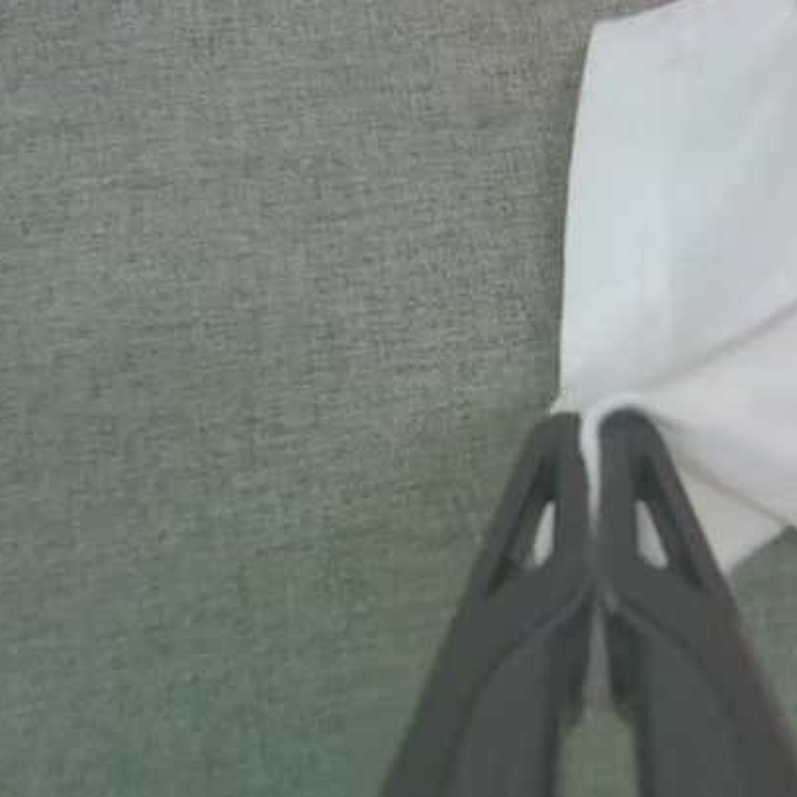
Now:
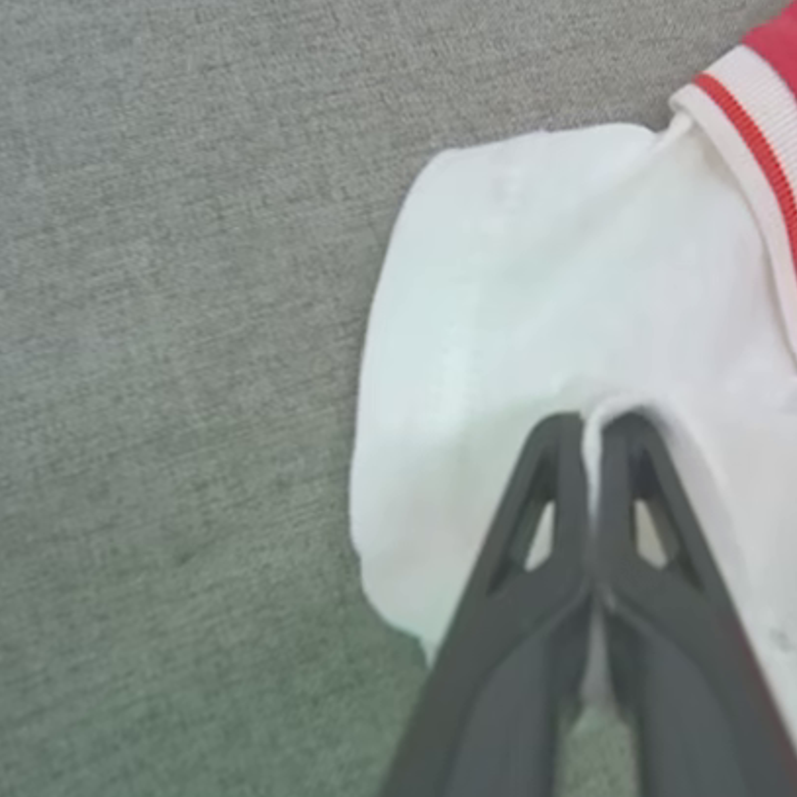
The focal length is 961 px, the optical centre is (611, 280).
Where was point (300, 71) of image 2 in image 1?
out of view
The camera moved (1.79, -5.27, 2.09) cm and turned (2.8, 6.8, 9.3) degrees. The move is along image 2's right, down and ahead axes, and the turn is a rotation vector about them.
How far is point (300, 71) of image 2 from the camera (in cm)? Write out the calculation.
Same point in image 1: out of view, so can't triangulate
Estimated depth ≈ 17.7 cm
